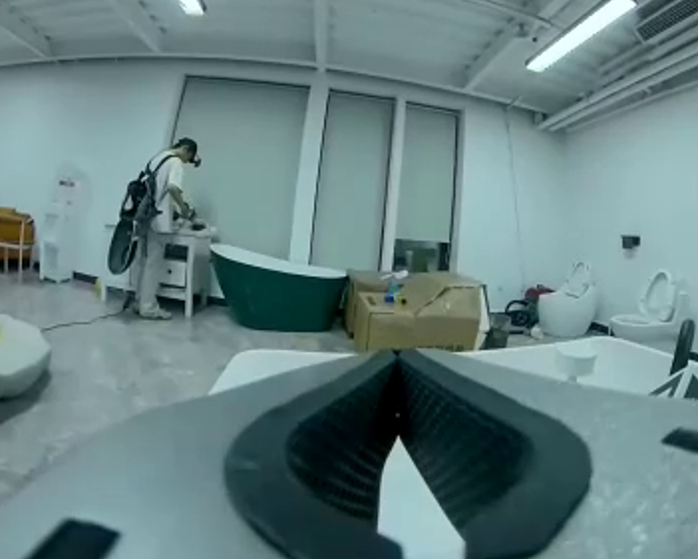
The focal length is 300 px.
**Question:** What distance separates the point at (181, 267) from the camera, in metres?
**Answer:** 2.86 meters.

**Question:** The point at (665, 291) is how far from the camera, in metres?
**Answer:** 1.78 meters.

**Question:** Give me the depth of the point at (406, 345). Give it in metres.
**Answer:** 2.01 meters.

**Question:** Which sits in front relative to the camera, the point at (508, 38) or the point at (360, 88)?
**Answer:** The point at (508, 38).

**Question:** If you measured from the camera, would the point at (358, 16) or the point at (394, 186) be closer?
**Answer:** The point at (358, 16).

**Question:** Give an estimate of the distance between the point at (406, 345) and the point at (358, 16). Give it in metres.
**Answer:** 3.01 meters.

